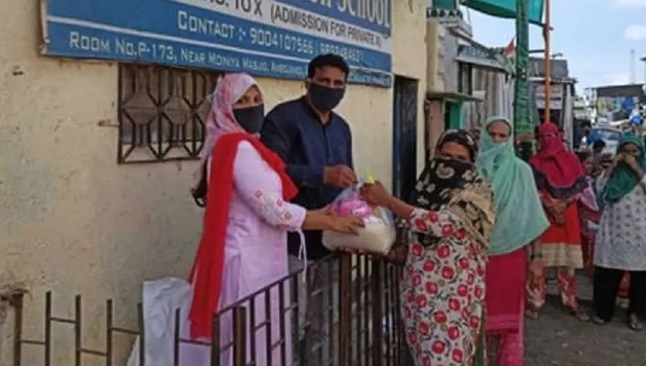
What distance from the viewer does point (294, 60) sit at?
15.0 feet

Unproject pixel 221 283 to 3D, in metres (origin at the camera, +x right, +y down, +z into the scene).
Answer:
(-0.35, 0.35, 2.69)

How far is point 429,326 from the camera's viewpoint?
345cm

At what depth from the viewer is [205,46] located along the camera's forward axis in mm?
3610

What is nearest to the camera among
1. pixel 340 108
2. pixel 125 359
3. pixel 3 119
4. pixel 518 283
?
pixel 3 119

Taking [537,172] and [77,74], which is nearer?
[77,74]

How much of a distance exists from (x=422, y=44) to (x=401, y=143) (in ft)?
3.46

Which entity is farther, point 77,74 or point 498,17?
point 498,17

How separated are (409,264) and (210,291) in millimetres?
1222

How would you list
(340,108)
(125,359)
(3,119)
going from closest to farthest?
(3,119)
(125,359)
(340,108)

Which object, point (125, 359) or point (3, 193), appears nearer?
point (3, 193)

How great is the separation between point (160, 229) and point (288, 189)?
36.9 inches

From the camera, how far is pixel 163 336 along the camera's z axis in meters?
2.82

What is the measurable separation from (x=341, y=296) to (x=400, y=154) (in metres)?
3.97

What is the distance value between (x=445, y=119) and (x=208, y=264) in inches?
252

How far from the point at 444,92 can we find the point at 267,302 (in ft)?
18.7

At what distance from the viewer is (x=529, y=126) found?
9.01m

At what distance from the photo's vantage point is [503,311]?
4.42 meters

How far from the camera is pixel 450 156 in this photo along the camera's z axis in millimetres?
3369

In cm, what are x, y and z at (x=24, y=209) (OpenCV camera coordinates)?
(-104, 9, 268)

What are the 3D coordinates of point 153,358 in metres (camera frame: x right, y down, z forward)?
(-0.62, 0.64, 2.82)

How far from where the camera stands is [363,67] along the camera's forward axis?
19.1 feet

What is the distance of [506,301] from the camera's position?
4.42 metres
